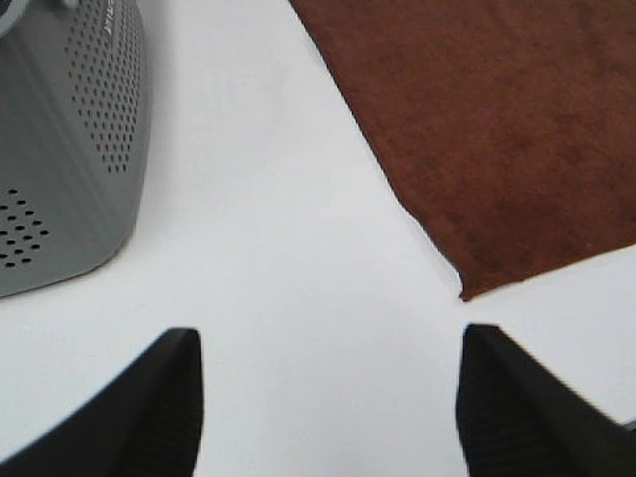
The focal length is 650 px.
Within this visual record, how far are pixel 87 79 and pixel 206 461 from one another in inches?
9.64

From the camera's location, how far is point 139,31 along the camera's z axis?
0.577 metres

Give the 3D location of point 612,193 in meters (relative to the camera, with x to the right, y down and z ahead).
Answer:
(0.202, -0.031, 0.445)

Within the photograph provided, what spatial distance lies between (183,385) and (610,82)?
49.6cm

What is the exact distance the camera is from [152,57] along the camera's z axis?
0.611m

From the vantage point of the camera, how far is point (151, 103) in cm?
56.1

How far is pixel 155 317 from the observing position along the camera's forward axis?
0.435 meters

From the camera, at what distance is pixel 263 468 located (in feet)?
1.207

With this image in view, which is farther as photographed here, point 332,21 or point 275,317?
point 332,21

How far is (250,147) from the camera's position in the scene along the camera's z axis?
52.1 cm

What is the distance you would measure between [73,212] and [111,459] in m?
0.362

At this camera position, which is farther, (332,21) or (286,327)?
(332,21)

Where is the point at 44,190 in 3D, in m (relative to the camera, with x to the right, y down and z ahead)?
(-0.162, -0.028, 0.390)

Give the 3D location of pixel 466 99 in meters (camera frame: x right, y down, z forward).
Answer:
(0.119, -0.112, 0.517)

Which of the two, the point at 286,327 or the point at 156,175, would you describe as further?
the point at 156,175

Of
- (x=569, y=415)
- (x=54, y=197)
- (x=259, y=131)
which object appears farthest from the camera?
(x=259, y=131)

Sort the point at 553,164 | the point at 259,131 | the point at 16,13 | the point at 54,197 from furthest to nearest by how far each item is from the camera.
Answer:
the point at 259,131
the point at 553,164
the point at 54,197
the point at 16,13

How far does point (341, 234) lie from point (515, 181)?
0.424 ft

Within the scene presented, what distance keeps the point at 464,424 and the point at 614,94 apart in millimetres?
457

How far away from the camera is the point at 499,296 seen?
41.1 cm

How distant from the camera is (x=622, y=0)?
56.6 cm

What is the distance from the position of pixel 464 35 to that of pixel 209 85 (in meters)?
0.230

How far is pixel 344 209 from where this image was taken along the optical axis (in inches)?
18.50
